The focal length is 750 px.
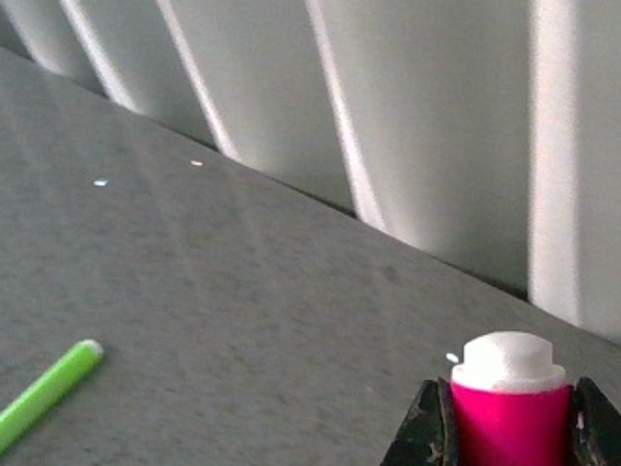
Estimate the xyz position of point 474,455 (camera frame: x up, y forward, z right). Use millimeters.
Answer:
(-27, 87, 19)

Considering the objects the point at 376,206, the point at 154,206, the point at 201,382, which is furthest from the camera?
the point at 154,206

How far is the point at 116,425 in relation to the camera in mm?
432

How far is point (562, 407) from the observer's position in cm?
8.5

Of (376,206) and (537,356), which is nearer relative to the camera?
(537,356)

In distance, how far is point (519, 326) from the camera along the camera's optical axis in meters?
0.42

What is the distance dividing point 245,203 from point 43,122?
244 millimetres

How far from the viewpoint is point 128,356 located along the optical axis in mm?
467

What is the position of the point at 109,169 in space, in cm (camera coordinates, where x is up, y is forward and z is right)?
(5.0, 61.2, -15.4)

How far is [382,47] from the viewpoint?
389mm

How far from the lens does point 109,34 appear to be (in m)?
0.62

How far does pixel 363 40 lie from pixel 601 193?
146mm

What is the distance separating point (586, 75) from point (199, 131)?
1.341 ft

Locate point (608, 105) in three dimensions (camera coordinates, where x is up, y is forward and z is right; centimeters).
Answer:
(5.2, 29.0, 12.1)

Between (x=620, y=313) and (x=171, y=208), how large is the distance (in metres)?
0.32

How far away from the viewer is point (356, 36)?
0.39 meters

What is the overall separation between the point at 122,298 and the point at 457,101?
251 millimetres

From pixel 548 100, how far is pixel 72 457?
31.3 centimetres

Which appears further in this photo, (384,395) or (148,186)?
(148,186)

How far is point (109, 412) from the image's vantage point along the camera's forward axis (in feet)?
1.44

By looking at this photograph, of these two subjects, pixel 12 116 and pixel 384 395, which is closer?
pixel 384 395

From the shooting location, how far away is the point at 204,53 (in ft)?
1.70

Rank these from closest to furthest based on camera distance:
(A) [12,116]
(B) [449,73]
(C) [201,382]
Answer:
1. (B) [449,73]
2. (C) [201,382]
3. (A) [12,116]
